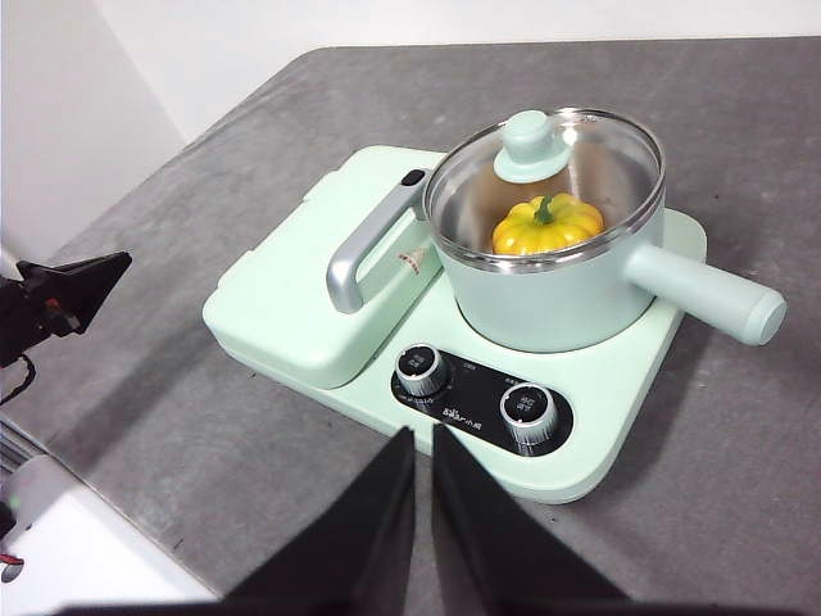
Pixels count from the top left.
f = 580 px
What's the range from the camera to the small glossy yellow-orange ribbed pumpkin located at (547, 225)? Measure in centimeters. 40.8
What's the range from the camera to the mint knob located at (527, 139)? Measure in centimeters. 34.6
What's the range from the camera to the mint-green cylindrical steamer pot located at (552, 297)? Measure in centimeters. 35.3
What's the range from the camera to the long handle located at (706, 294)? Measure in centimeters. 31.6
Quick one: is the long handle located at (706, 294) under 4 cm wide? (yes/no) yes
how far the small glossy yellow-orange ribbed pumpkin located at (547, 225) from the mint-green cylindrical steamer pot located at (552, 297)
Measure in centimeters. 7.6
